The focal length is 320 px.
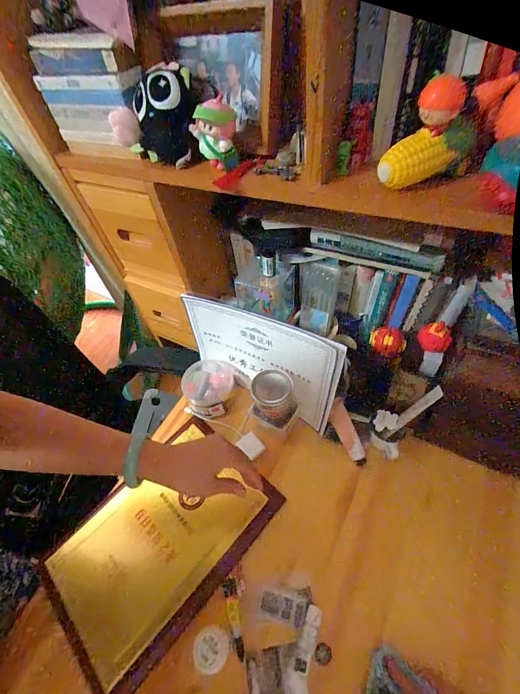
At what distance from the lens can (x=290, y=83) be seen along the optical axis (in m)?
0.328

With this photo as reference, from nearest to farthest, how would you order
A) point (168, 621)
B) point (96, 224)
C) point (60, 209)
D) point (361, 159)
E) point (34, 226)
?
1. point (361, 159)
2. point (168, 621)
3. point (96, 224)
4. point (34, 226)
5. point (60, 209)

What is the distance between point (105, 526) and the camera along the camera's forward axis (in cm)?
50.9

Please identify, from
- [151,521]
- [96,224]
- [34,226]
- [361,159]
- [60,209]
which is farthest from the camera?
[60,209]

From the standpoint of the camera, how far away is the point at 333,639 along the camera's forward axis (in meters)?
0.408

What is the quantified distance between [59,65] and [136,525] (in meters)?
0.676

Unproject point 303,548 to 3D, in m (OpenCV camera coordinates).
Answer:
(0.066, 0.307, 0.483)

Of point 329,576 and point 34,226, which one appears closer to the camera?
point 329,576

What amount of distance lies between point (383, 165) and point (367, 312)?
0.353 meters

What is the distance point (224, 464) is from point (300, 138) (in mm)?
406

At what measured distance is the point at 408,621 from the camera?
417 mm

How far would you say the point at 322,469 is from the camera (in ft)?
1.803

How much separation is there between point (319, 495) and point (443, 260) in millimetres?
417

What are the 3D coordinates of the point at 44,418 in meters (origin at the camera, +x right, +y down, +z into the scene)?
(-0.255, 0.085, 0.374)

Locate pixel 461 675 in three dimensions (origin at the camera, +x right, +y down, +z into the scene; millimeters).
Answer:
(240, 391, 376)

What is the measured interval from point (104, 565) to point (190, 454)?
252 millimetres

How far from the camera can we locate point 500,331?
15.72 inches

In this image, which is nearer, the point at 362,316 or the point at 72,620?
the point at 72,620

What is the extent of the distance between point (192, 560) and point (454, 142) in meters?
0.605

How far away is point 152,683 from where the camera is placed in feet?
1.297

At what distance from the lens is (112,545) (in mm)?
493

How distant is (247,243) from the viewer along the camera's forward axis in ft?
1.967

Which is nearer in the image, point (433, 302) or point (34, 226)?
point (433, 302)
